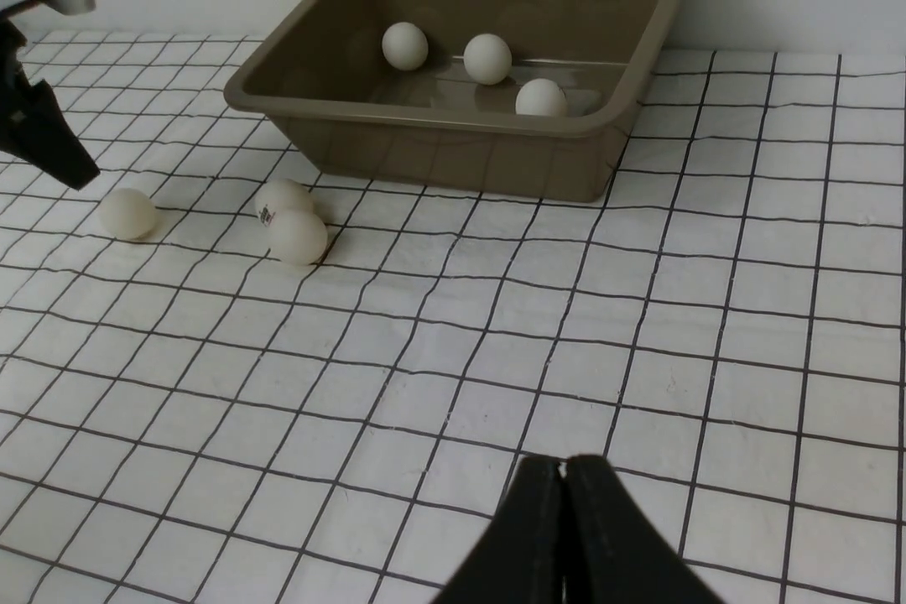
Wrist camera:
Edge to edge, the ball at x=486, y=57 spans 4.0 centimetres.
The depth of the ball at x=486, y=57 is 63.4 centimetres.
